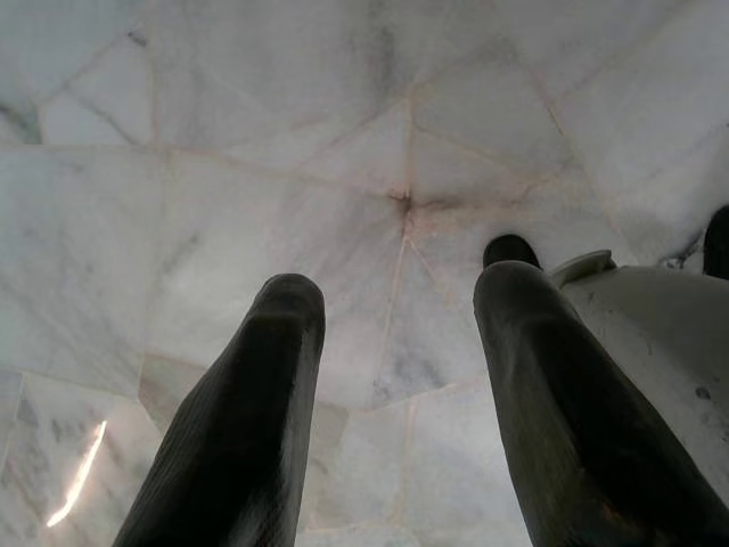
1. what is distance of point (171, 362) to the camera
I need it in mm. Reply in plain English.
Along the camera's viewing axis, point (171, 362) is 733 mm out.
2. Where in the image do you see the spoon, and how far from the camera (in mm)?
I don't see the spoon anywhere in the frame.
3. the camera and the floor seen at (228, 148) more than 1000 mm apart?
no
